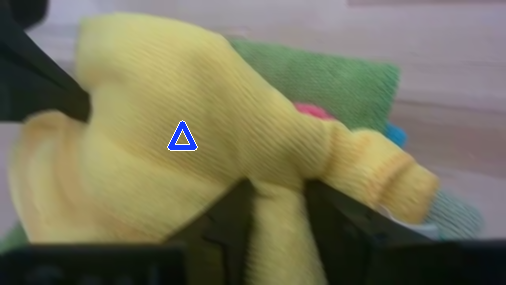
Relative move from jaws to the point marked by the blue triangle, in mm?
left: 40; up: 22; forward: 4

